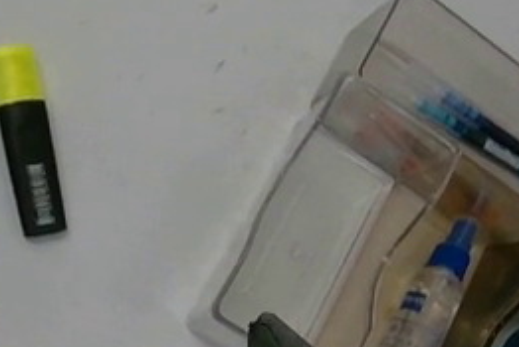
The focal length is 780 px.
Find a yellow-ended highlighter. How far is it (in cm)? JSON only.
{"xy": [12, 64], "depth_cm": 42.3}
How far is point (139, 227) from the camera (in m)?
0.443
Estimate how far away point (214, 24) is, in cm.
47.9
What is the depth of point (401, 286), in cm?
48.2
